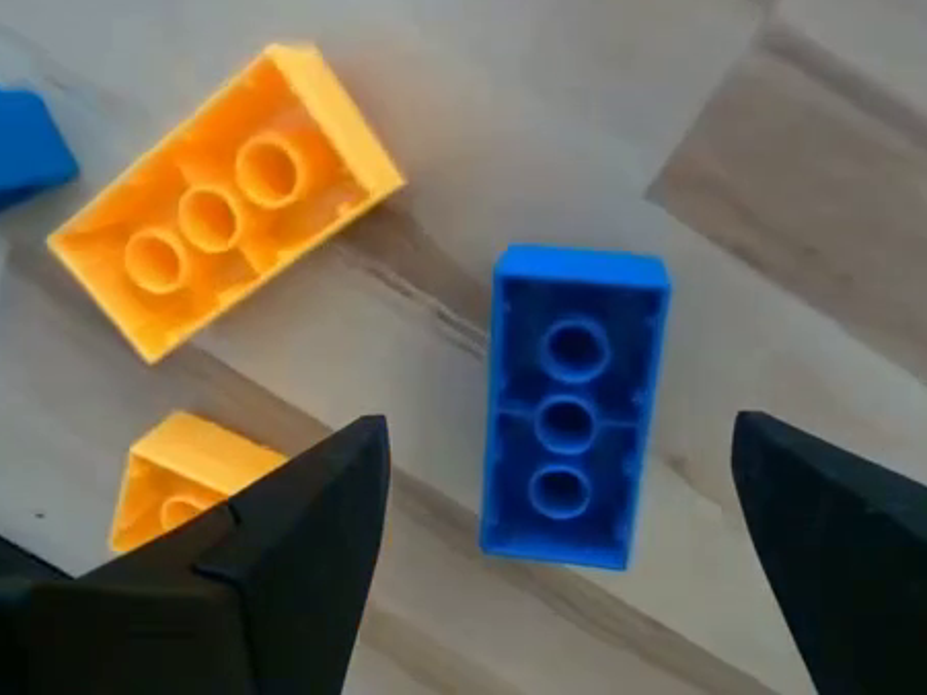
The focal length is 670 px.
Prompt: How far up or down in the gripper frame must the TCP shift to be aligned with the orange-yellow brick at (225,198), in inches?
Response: You'd move 1.3 inches up.

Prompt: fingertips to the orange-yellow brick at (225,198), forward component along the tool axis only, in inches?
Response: Approximately 1.3 inches.

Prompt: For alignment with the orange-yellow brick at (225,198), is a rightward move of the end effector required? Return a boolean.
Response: false

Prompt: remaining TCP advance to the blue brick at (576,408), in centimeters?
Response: Estimated 2.1 centimeters.

